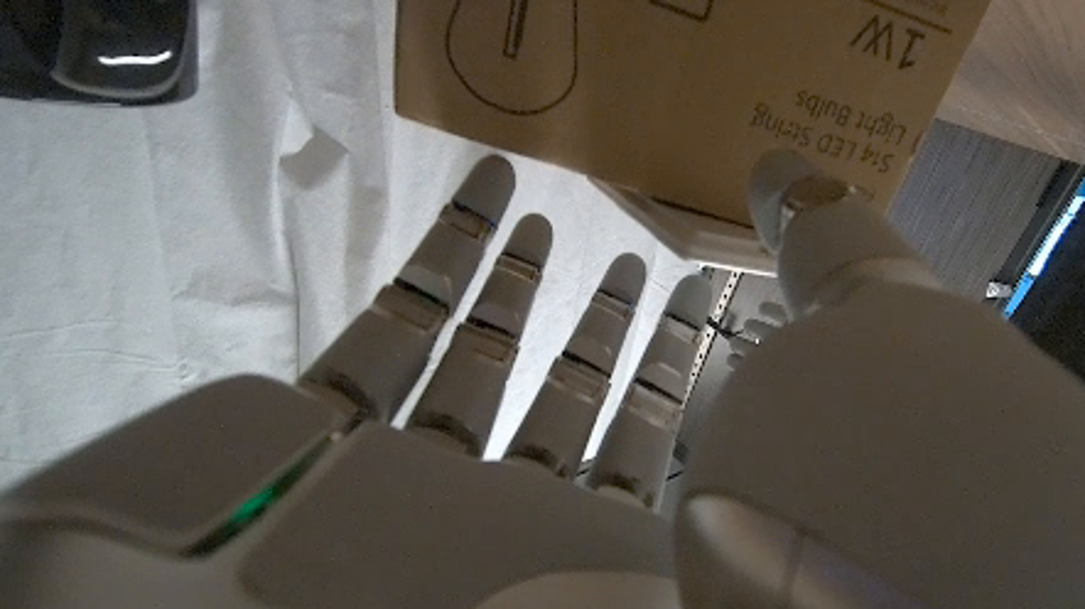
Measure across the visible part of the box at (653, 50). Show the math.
Actual span ~ 15.3 cm
Opposite edges: (398, 50), (963, 50)
Apparent span = 963 - 398 = 565 px
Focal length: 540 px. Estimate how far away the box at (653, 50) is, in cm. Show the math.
Depth = focal length * actual span / apparent span = 540 * 15.3 / 565 = 14.6 cm
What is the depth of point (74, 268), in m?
0.501
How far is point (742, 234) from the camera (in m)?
0.161
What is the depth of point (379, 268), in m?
0.688
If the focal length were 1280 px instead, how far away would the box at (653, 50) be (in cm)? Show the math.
Depth = focal length * actual span / apparent span = 1280 * 15.3 / 565 = 34.7 cm
